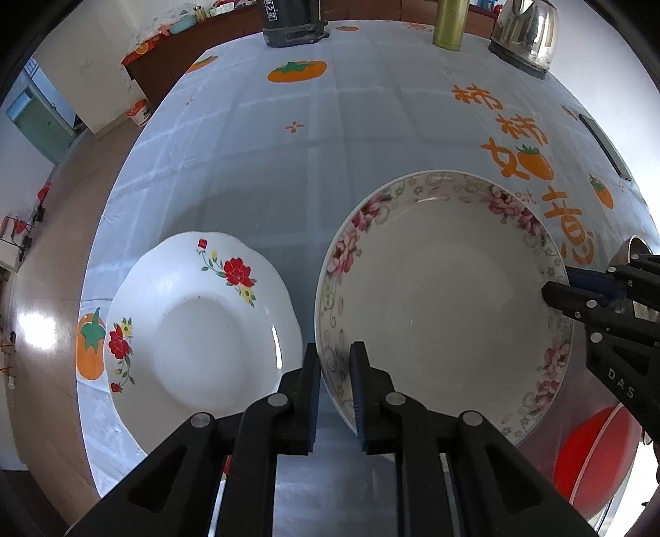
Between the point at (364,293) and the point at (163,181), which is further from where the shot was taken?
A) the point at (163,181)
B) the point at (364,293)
A) the point at (163,181)

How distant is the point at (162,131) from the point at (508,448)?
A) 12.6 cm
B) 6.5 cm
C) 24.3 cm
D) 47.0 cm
D) 47.0 cm

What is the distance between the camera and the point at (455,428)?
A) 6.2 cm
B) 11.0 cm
A) 6.2 cm

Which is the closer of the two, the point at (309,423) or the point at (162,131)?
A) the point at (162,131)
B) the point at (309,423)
B) the point at (309,423)

